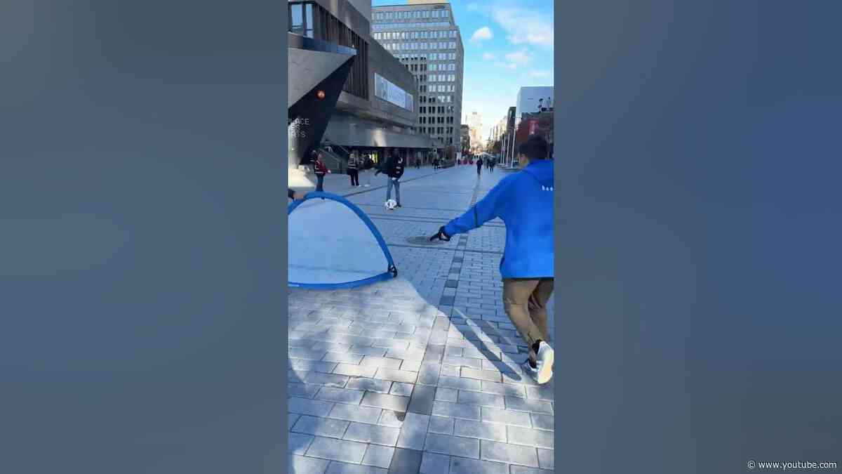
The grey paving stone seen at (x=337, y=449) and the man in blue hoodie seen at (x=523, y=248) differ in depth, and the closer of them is the grey paving stone.
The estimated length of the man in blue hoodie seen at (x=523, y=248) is 5.1 feet.
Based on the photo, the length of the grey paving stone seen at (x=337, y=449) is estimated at 1.0 feet.
